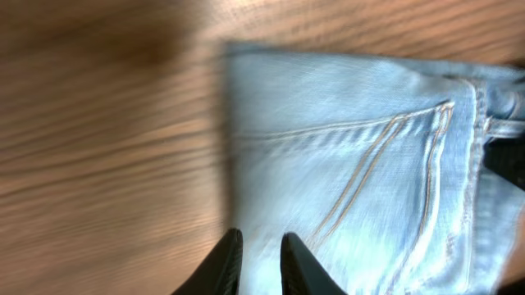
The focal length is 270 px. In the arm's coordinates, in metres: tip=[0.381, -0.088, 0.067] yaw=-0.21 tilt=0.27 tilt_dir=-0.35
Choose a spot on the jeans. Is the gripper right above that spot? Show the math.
Jeans: pixel (363, 129)
Going straight down, the gripper lands at: (229, 148)
Error right in the image: about 0.091 m
Error up in the image: about 0.002 m
Image right, in the arm's axes = (cos(yaw), sin(yaw)) = (cos(-0.21), sin(-0.21)) = (0.978, -0.208)
Image up, in the arm's axes = (-sin(yaw), cos(yaw)) = (0.208, 0.978)
Move = error right * image right + error up * image up = 0.091 * (0.978, -0.208) + 0.002 * (0.208, 0.978) = (0.089, -0.017) m
Goal = tip + move = (0.381, -0.088) + (0.089, -0.017) = (0.470, -0.105) m
Length of the move = sqrt(0.089^2 + (-0.017)^2) = 0.091 m
Lined up (within 0.02 m)? 0.091 >= 0.02, so no
